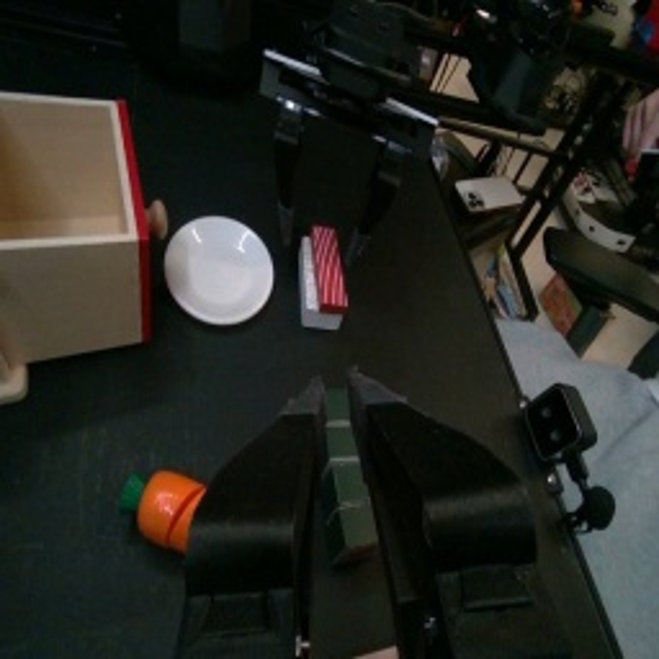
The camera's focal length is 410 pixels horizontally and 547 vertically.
### Estimate, in the real 3D scene, the distance from the orange toy near 168,505 to the spot at pixel 271,549. (Unit: millimeters)
224

### Compared with the spot at pixel 222,593, is the orange toy near 168,505 closer to the camera?
no

### How far back from the lens is the spot at pixel 238,565 in millimeters?
69

### Distance of the spot at pixel 438,549 relative to the spot at pixel 454,549 in millimeters?
3

### Tell me the distance from the viewpoint to the spot at pixel 454,549. (Unit: millimeters)
71

